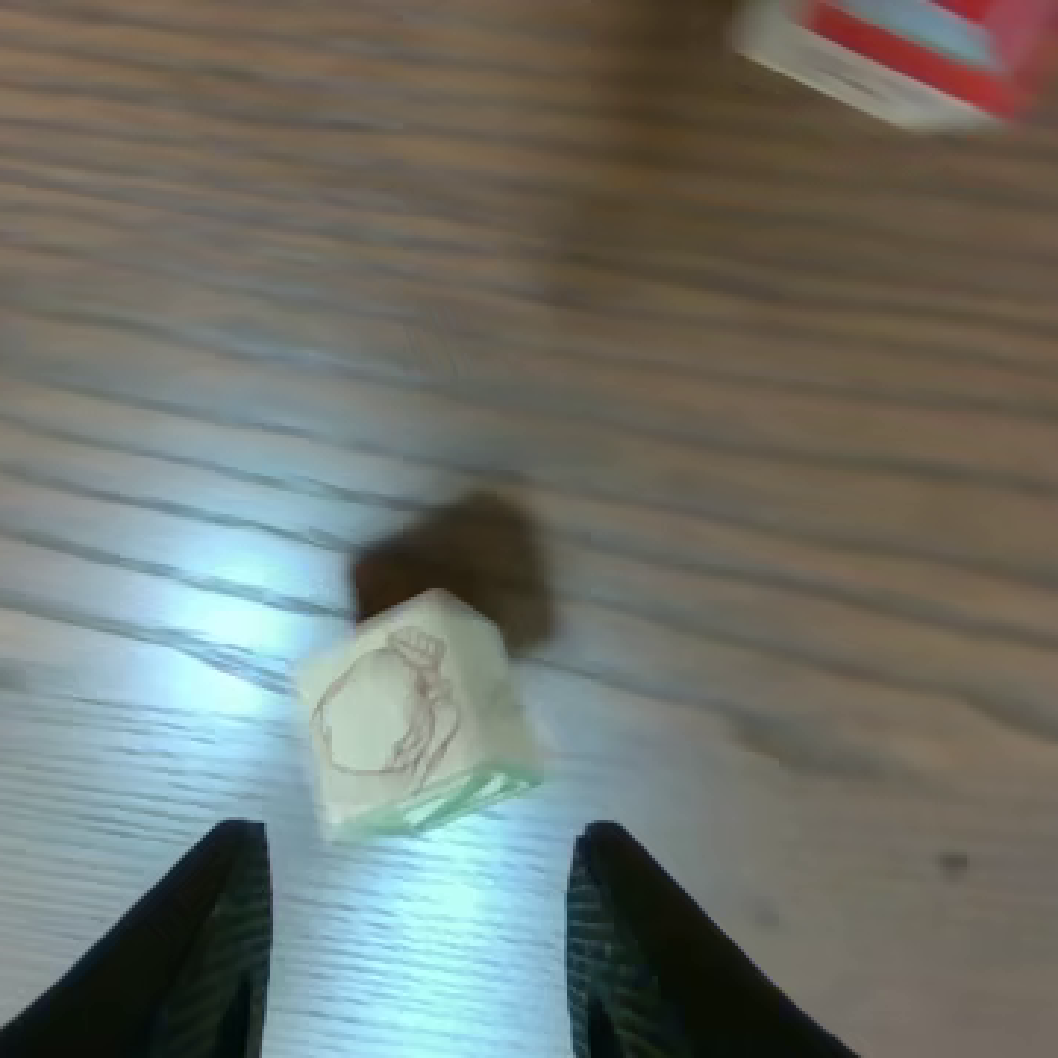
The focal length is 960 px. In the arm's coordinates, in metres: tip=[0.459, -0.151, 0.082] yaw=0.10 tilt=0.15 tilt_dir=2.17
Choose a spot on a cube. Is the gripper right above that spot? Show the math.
Cube: at (424, 750)
Spot straight below the gripper: (440, 557)
Error right in the picture: about -0.001 m
Error up in the picture: about -0.020 m
Picture right, in the arm's axes = (cos(yaw), sin(yaw)) = (cos(0.10), sin(0.10)) = (0.995, 0.100)
Picture up, in the arm's axes = (-sin(yaw), cos(yaw)) = (-0.100, 0.995)
Move = error right * picture right + error up * picture up = -0.001 * (0.995, 0.100) + (-0.020) * (-0.100, 0.995) = (0.001, -0.020) m
Target = tip + move = (0.459, -0.151) + (0.001, -0.020) = (0.460, -0.171) m
Distance to move = sqrt(0.001^2 + (-0.020)^2) = 0.02002 m
Lined up (within 0.02 m)? 0.02002 >= 0.02, so no
